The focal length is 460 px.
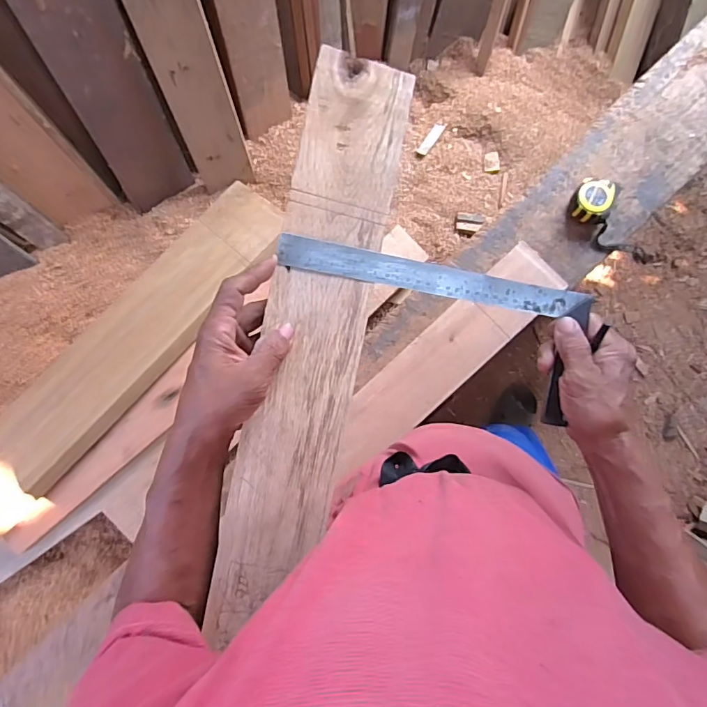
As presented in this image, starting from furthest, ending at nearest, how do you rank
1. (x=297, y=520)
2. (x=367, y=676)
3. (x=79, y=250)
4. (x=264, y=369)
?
(x=79, y=250)
(x=297, y=520)
(x=264, y=369)
(x=367, y=676)

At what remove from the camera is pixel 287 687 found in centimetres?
23.9

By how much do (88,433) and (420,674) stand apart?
2.659ft

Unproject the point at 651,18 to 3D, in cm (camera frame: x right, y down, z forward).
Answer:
(76.0, -85.4, 118.1)

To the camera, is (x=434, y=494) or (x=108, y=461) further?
(x=108, y=461)

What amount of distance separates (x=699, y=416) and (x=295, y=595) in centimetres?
138.7

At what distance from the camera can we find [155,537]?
0.382m

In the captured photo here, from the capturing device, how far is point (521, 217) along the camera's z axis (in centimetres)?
81.0

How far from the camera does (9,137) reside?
0.786m

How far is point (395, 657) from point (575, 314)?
13.51 inches

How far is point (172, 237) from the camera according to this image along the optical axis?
100.2 centimetres

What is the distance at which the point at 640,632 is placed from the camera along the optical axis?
28.5 cm

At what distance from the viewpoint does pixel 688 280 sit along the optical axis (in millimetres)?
1326

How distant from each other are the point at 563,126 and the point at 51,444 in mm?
1369

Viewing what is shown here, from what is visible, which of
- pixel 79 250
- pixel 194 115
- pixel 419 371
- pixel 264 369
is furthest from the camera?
pixel 79 250

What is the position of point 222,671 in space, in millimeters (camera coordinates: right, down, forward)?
(-73, 177, 258)

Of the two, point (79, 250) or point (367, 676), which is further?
point (79, 250)

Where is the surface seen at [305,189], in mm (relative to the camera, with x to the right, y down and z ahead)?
(-42, -143, 405)

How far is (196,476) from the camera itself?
1.258 feet

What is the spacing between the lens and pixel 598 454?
417 mm

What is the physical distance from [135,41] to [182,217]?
13.13 inches

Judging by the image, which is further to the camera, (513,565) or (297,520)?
(297,520)

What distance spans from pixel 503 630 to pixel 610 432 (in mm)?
217
